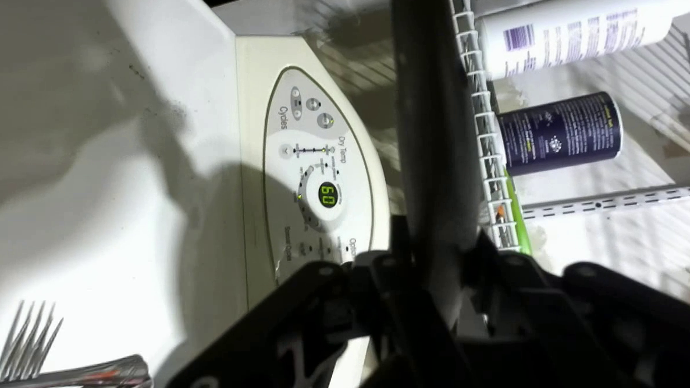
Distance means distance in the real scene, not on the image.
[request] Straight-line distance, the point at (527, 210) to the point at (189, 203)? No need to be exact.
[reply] about 56 centimetres
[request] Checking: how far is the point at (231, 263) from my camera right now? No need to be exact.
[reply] about 48 centimetres
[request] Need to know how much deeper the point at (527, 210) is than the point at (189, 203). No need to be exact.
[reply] about 30 centimetres
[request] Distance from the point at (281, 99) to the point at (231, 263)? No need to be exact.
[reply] about 22 centimetres
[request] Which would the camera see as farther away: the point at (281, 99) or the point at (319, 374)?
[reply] the point at (281, 99)
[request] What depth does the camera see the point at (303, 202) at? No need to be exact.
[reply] about 53 centimetres
